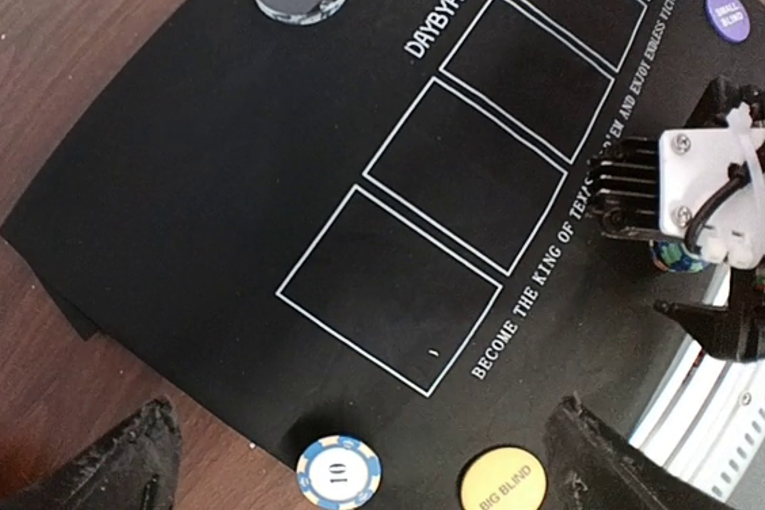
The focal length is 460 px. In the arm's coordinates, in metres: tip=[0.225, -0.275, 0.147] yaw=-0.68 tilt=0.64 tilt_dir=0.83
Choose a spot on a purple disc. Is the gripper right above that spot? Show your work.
Purple disc: at (727, 12)
Spot straight below the gripper: (353, 354)
Offset right in the image ~ 0.301 m
Offset up in the image ~ 0.233 m
Image right, in the arm's axes = (cos(yaw), sin(yaw)) = (cos(-0.68), sin(-0.68)) = (0.778, -0.629)
Image up, in the arm's axes = (-sin(yaw), cos(yaw)) = (0.629, 0.778)
Move = offset right * image right + offset up * image up = 0.301 * (0.778, -0.629) + 0.233 * (0.629, 0.778) = (0.381, -0.008) m
New position = tip + move = (0.225, -0.275) + (0.381, -0.008) = (0.606, -0.283) m
Distance to move = sqrt(0.381**2 + (-0.008)**2) = 0.381 m
Lined up (within 0.02 m)? 0.381 >= 0.02, so no
